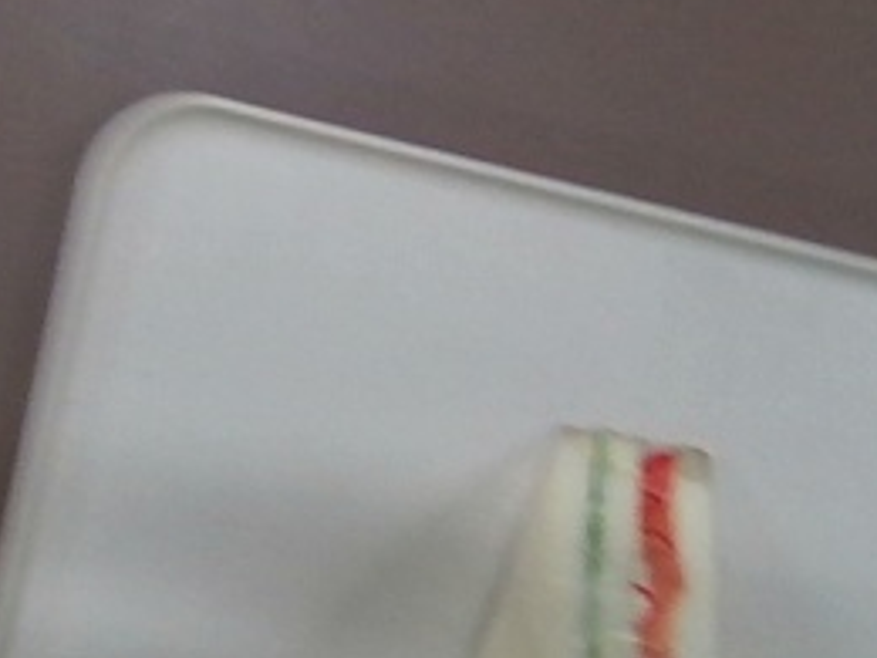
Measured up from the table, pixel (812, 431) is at 0 mm.
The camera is 408 mm above the table.
